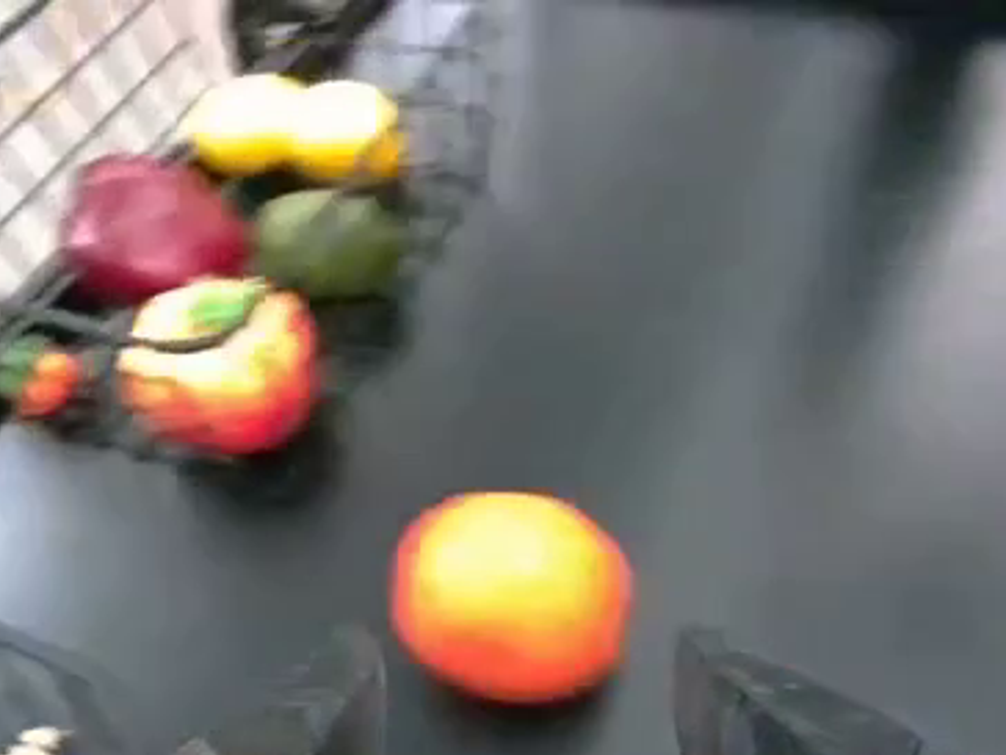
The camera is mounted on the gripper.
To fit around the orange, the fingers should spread 80 millimetres.
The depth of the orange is 277 millimetres.
